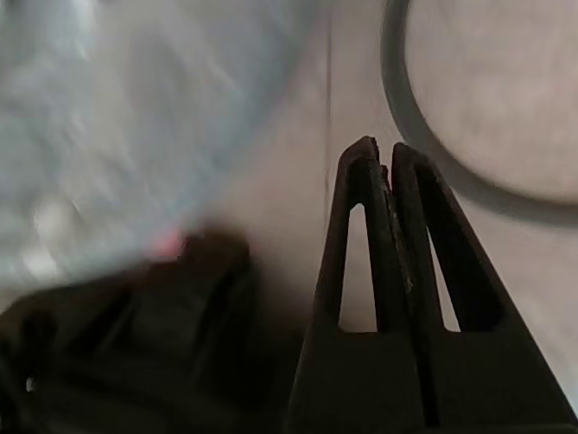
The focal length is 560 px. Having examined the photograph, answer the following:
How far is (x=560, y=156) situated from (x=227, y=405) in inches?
11.61

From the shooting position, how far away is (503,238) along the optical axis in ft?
1.436

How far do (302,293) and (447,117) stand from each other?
245 mm

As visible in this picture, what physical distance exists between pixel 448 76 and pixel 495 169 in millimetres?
82

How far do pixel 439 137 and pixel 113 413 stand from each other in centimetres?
29.1

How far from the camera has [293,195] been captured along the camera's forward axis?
1.570 ft

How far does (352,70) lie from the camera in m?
0.388

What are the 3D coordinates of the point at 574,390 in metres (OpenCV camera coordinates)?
(0.273, 0.166, 0.517)

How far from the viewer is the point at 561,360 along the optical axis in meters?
0.499

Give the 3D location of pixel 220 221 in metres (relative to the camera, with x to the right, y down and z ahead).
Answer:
(-0.062, 0.004, 0.527)

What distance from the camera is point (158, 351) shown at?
17.29 inches

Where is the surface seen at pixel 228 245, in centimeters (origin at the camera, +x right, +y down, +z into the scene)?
(-5.5, 2.5, 52.2)

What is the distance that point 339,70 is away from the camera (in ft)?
1.284

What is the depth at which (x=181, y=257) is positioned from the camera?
0.509 m

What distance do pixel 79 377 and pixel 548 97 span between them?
1.220ft

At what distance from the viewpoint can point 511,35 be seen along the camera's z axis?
0.337m

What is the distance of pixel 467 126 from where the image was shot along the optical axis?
387 mm

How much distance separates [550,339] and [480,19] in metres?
0.302
